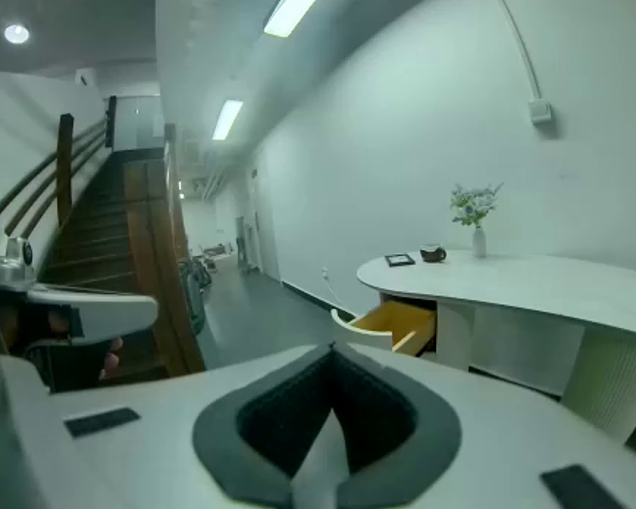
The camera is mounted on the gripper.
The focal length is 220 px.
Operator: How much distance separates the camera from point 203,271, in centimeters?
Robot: Approximately 362.4 centimeters
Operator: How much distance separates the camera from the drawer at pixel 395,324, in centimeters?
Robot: Approximately 86.9 centimeters
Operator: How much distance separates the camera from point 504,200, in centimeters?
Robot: Approximately 76.0 centimeters
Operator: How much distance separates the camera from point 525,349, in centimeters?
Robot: Approximately 74.5 centimeters
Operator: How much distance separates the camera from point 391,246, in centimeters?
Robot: Approximately 137.8 centimeters
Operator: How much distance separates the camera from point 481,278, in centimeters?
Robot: Approximately 60.7 centimeters
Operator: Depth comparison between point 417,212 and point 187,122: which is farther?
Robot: Point 187,122
